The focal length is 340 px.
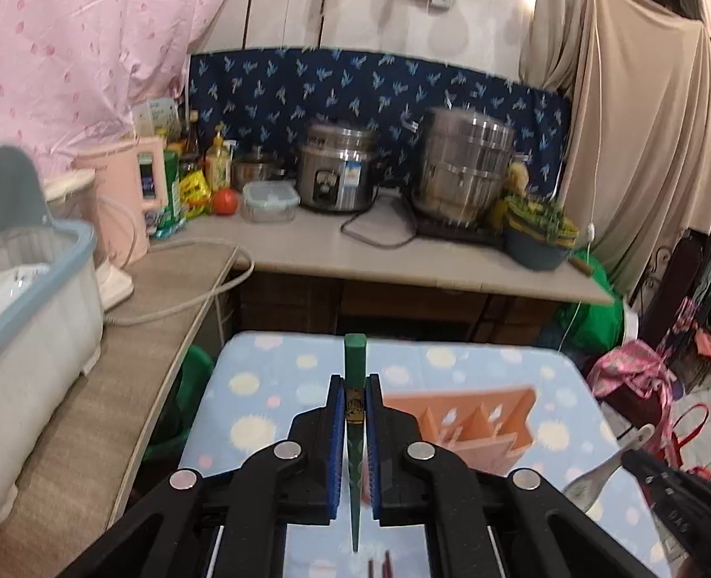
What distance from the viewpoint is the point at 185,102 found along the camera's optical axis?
3.329 feet

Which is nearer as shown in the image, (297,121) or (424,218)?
(424,218)

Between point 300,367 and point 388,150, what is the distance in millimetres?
925

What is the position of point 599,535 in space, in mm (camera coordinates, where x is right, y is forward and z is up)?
(48, 41, -48)

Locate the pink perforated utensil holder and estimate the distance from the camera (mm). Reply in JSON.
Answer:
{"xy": [470, 424], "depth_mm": 350}

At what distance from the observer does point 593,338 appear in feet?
3.16

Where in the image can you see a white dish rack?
(10, 335)

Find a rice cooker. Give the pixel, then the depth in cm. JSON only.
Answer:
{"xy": [337, 174], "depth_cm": 91.2}

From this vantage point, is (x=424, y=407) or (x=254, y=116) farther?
(x=254, y=116)

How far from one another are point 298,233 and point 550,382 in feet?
2.22

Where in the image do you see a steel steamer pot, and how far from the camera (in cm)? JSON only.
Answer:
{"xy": [465, 169], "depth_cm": 83.3}

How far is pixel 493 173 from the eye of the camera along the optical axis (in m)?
0.85

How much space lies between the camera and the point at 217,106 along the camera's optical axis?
1.04m

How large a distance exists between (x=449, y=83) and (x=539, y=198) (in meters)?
0.52

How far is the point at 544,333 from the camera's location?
109.3cm

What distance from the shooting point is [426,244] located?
0.91 m

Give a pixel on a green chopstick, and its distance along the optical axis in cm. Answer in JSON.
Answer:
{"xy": [355, 357], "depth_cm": 10.8}

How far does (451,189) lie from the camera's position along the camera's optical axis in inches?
34.47

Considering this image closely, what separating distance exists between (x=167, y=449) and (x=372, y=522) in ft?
1.33

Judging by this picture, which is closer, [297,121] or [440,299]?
[440,299]

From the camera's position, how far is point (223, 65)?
37.43 inches

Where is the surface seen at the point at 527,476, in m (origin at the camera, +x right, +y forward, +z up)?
(0.038, 0.060, -0.041)
